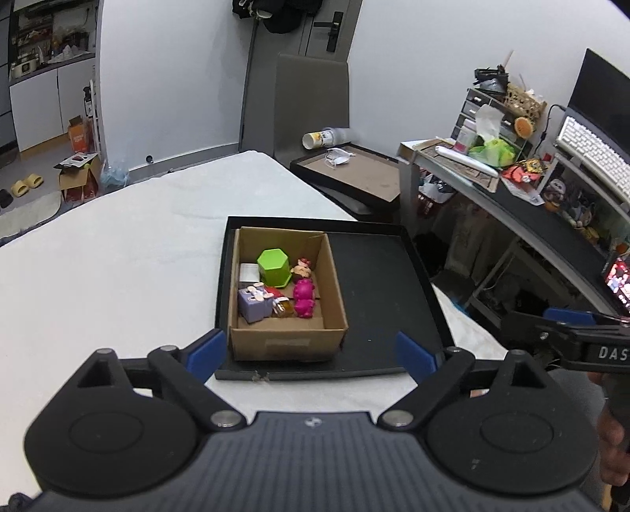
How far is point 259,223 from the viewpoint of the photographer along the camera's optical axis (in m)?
0.64

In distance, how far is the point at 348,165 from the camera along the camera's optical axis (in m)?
1.06

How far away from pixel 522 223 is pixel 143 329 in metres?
0.73

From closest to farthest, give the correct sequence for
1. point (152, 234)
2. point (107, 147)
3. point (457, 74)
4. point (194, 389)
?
point (194, 389)
point (152, 234)
point (457, 74)
point (107, 147)

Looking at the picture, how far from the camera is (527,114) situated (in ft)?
1.88

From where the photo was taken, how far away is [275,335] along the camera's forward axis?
1.223 feet

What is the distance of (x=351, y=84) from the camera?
1.13 meters

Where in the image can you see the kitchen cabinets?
(37, 106)

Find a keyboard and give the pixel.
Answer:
(595, 156)

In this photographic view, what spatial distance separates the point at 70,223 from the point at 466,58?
51.75 inches

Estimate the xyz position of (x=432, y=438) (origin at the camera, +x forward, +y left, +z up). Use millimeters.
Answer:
(50, -25, -37)

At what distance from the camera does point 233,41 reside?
1372 mm

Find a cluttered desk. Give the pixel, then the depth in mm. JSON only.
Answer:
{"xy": [512, 185], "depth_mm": 597}

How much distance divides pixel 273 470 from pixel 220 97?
6.515ft

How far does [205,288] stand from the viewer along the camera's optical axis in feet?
1.70

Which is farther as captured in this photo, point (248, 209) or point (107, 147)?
point (107, 147)

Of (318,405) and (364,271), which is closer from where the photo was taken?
(318,405)

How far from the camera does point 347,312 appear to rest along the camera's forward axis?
536 mm

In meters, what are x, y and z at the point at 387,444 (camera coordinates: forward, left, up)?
(0.050, -0.015, -0.037)

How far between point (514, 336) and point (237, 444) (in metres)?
0.18
